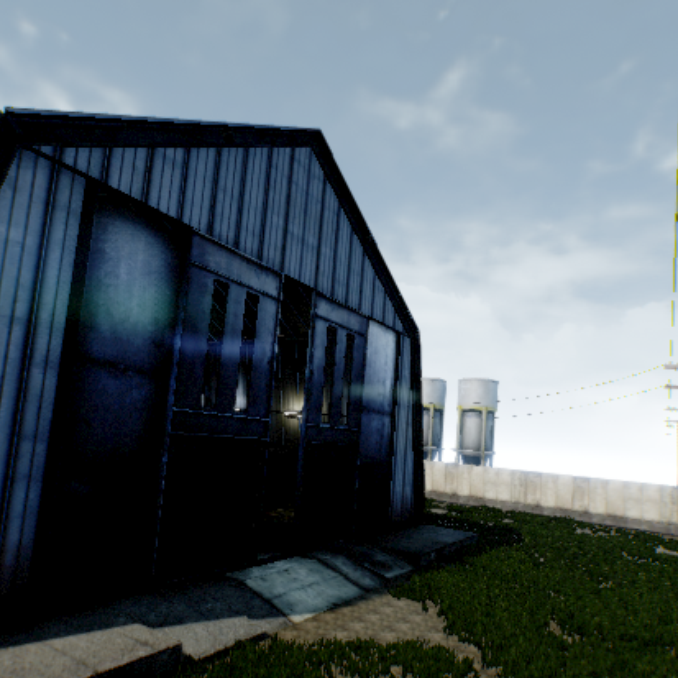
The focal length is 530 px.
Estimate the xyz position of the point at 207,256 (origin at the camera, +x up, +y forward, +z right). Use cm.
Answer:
(255, 1645, -415)

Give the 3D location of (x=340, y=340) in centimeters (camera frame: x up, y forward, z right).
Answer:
(-10, 2326, 2)

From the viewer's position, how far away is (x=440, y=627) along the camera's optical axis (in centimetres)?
1524

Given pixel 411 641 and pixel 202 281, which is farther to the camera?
pixel 202 281

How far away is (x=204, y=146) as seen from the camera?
16594 mm

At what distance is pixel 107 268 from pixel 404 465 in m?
20.2

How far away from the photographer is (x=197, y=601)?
44.7 feet

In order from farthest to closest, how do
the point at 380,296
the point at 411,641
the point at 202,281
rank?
1. the point at 380,296
2. the point at 202,281
3. the point at 411,641

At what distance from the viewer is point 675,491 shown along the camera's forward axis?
135 feet

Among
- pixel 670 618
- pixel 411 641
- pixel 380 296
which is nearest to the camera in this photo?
pixel 411 641

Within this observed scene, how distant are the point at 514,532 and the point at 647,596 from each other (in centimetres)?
1353

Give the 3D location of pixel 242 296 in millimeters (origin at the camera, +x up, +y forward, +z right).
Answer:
(1426, 17775, -3321)

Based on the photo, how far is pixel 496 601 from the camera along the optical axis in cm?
1753

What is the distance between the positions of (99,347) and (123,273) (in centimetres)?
223

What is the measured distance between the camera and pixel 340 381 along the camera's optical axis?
23163 mm

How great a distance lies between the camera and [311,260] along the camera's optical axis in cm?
2174

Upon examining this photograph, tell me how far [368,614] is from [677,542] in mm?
31452

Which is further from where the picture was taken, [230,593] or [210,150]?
[210,150]

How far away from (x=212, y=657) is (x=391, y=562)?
36.9 ft

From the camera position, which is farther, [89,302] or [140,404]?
[140,404]

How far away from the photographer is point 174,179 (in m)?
15.6

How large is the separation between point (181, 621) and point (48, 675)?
158 inches

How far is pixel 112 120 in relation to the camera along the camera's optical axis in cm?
1357
